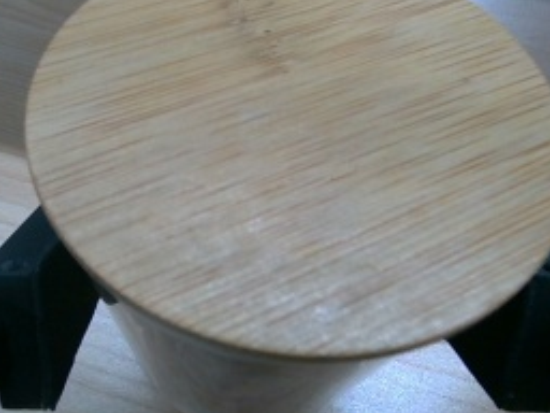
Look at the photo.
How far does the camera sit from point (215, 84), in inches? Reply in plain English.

Point (215, 84) lies at roughly 2.7 inches from the camera.

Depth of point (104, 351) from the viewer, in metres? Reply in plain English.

The z-distance from the camera to point (104, 351) is 0.146 metres.

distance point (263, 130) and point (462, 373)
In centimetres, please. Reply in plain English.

The straight-line distance between point (263, 130) and point (462, 373) is 12.8 centimetres.

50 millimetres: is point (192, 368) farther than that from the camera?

yes

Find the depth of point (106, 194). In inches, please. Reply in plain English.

The camera is separated from point (106, 194) by 2.2 inches.

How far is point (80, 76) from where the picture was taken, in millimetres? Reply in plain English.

From the viewpoint of this photo, point (80, 76) is 66 millimetres away.

